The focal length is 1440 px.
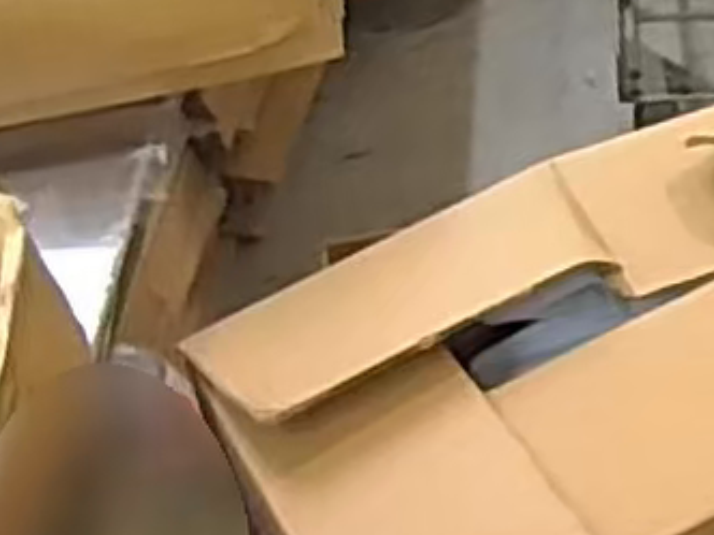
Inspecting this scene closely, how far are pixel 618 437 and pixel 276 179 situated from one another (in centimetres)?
120.5

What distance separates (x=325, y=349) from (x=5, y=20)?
35.0 centimetres

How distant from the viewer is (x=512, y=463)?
3.135 ft

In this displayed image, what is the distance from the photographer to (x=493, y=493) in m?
0.944

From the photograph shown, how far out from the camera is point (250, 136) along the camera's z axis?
6.707 feet

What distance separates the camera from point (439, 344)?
0.999 m

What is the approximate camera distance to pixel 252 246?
6.841 feet

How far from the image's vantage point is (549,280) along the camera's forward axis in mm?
1032

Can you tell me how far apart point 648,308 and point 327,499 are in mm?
302

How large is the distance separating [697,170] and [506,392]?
0.797ft

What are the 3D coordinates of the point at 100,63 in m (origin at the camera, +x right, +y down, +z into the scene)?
(-0.199, -0.158, 1.126)

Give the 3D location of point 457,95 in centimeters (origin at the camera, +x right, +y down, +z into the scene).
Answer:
(17.3, -29.5, 249.0)

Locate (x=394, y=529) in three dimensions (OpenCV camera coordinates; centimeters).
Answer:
(2.5, 17.1, 93.0)

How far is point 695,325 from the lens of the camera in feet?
3.341

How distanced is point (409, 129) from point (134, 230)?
1368mm

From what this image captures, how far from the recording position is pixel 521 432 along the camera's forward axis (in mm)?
968

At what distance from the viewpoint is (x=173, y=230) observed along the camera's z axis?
5.967ft

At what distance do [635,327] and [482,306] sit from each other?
113 mm
